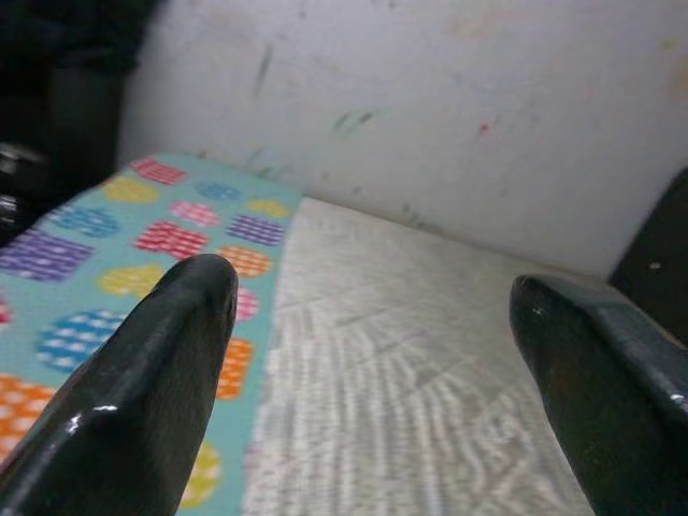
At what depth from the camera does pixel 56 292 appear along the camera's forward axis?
683 mm

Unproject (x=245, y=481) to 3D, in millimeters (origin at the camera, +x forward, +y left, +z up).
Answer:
(507, 119, -256)

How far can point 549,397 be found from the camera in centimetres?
8.5

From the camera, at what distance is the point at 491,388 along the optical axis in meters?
0.82

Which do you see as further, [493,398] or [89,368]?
[493,398]

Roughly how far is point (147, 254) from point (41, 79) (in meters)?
0.49

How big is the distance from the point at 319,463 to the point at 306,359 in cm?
19.7

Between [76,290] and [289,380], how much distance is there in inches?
14.63

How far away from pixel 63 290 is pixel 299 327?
0.38 metres

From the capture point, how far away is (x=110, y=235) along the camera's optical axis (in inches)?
34.05

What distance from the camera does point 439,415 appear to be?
0.71 m

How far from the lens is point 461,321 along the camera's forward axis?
101.8 cm

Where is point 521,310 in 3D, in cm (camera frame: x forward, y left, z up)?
(9.7, -3.8, -1.1)

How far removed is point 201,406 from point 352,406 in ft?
2.03

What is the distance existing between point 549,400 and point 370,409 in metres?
0.63

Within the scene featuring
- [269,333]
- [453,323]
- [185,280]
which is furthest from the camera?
[453,323]

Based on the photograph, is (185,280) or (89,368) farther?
(185,280)

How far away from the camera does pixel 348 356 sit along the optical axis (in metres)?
0.78

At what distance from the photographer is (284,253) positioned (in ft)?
3.41

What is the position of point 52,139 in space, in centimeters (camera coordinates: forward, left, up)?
(103.3, 70.0, 28.3)

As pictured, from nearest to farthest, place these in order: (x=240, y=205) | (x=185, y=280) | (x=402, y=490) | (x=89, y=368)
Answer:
(x=89, y=368) → (x=185, y=280) → (x=402, y=490) → (x=240, y=205)

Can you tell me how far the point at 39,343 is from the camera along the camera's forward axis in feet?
1.93
